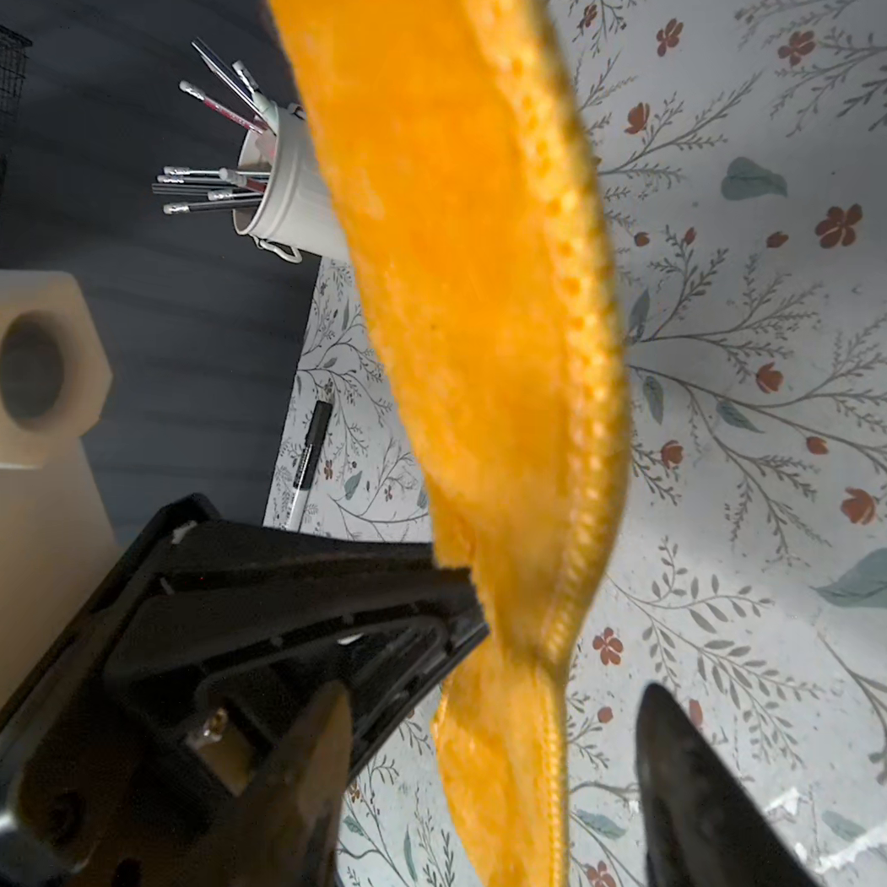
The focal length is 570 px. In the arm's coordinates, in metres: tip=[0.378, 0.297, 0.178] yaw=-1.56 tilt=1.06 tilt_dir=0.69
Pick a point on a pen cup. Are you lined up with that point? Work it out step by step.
Pen cup: pixel (294, 218)
Spot straight below the gripper: (846, 642)
Gap right in the picture ≈ -0.298 m
Gap up in the picture ≈ 0.254 m
Picture right, in the arm's axes = (cos(yaw), sin(yaw)) = (cos(-1.56), sin(-1.56)) = (0.011, -1.000)
Picture up, in the arm's axes = (-sin(yaw), cos(yaw)) = (1.000, 0.011)
Move = gap right · picture right + gap up · picture up = -0.298 · (0.011, -1.000) + 0.254 · (1.000, 0.011) = (0.251, 0.301) m
New position = tip + move = (0.378, 0.297) + (0.251, 0.301) = (0.629, 0.598) m
Distance to move = √(0.251² + 0.301²) = 0.392 m
Lined up (within 0.02 m)? 0.392 ≥ 0.02, so no
